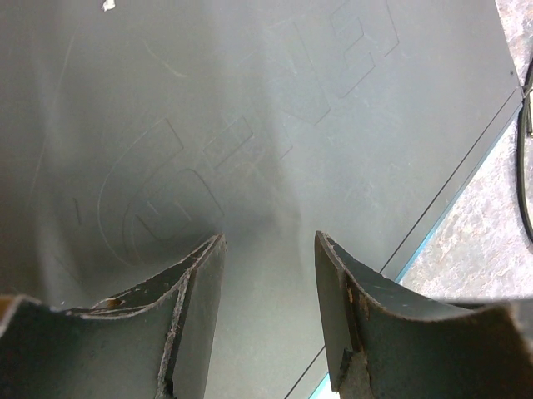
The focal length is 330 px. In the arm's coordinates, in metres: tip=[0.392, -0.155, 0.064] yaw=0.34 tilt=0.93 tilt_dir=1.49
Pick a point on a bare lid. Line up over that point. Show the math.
Bare lid: pixel (251, 125)
Where the gripper would land: (253, 236)
Gap right in the picture ≈ -0.002 m
Gap up in the picture ≈ 0.055 m
Picture right, in the arm's axes = (cos(yaw), sin(yaw)) = (cos(0.34), sin(0.34)) = (0.943, 0.333)
Picture up, in the arm's axes = (-sin(yaw), cos(yaw)) = (-0.333, 0.943)
Move = gap right × picture right + gap up × picture up = -0.002 × (0.943, 0.333) + 0.055 × (-0.333, 0.943) = (-0.020, 0.051) m
Goal = tip + move = (0.392, -0.155) + (-0.020, 0.051) = (0.372, -0.104) m
Distance to move = √((-0.020)² + 0.051²) = 0.055 m
Lined up before moving (within 0.02 m)? 0.055 ≥ 0.02, so no
